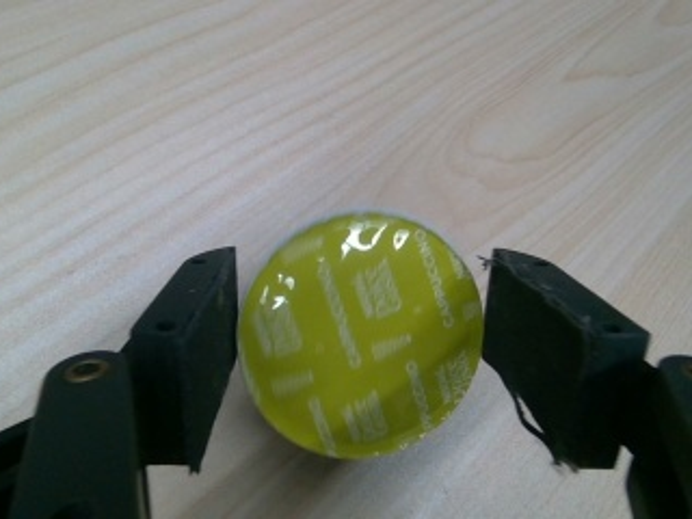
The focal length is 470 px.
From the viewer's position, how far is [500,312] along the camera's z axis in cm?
9.1

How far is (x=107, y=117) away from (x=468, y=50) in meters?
0.150

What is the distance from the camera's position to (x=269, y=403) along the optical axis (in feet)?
0.285

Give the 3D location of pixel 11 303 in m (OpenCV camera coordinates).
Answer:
(-0.087, 0.012, 0.117)

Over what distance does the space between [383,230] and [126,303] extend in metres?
0.077

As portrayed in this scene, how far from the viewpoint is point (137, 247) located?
0.431 feet

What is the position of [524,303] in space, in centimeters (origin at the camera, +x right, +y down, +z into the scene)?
(3.1, 0.8, 8.4)

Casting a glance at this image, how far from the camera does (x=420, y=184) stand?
167 millimetres

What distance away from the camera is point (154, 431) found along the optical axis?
6.8 cm

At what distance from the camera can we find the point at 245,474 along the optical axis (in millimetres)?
113

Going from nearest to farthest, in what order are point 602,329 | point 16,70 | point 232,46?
1. point 602,329
2. point 16,70
3. point 232,46

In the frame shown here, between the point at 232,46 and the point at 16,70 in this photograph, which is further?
the point at 232,46

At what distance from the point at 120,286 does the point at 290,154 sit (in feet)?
0.227

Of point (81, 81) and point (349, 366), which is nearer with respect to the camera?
point (349, 366)

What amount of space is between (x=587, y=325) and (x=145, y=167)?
128 mm

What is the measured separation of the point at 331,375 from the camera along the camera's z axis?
8.6cm

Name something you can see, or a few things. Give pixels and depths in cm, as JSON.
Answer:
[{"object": "light wooden table", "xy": [189, 109], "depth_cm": 15.7}, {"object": "round yellow-green foil-topped capsule", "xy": [362, 336], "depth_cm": 8.7}]

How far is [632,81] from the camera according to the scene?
0.226 metres
